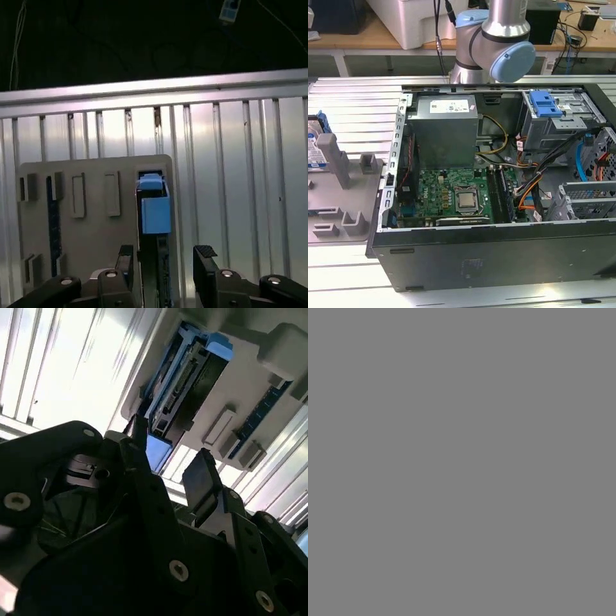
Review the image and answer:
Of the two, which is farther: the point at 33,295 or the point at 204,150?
the point at 204,150

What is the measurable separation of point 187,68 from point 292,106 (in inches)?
35.04

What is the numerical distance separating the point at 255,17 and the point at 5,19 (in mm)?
1177

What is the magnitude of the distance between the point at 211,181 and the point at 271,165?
0.274 ft

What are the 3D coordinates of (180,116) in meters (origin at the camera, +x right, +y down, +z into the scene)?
(0.036, -0.051, 0.346)

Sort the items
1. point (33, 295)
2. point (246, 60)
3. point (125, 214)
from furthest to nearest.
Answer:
point (246, 60) > point (125, 214) > point (33, 295)

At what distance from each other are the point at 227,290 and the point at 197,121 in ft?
0.865

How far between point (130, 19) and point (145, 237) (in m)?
1.212

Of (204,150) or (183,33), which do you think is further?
(183,33)

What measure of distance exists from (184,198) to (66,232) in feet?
0.536

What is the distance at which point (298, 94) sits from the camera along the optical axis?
342mm

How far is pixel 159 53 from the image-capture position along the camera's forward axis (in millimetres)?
1173

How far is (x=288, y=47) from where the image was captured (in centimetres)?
117.0

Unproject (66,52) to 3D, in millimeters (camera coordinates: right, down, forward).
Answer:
(-408, -478, 1184)

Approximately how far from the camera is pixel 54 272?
1.021ft

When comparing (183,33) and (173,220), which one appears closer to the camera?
(173,220)

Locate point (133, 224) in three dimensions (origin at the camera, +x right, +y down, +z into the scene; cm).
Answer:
(-2.7, 9.2, 33.2)

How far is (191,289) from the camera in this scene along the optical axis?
0.339 metres

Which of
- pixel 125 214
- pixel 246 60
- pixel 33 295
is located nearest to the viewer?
pixel 33 295

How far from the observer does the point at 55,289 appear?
0.333 feet

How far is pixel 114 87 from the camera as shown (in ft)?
1.137

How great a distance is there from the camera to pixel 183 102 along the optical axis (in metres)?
0.346

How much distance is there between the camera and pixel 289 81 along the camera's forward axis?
0.345 m
